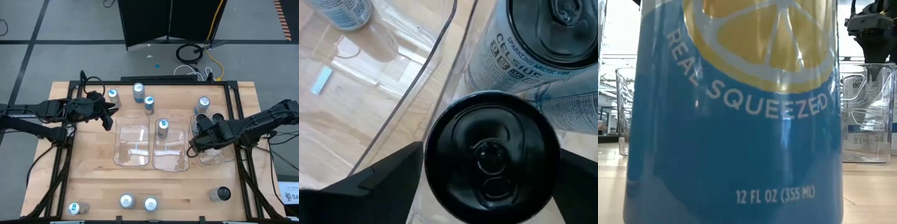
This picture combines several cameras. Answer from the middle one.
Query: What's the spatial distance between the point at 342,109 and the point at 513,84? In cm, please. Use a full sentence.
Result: The distance from the point at 342,109 to the point at 513,84 is 20.4 centimetres.
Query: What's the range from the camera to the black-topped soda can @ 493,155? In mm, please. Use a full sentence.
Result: The estimated depth of the black-topped soda can @ 493,155 from the camera is 87 millimetres.
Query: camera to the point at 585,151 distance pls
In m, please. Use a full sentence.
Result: The point at 585,151 lies at roughly 0.244 metres from the camera.
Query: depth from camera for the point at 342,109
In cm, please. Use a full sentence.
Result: Measured from the camera, the point at 342,109 is 24.4 centimetres away.
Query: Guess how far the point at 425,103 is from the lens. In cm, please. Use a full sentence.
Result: The depth of the point at 425,103 is 24.4 centimetres.
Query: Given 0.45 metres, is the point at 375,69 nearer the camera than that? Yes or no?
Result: yes
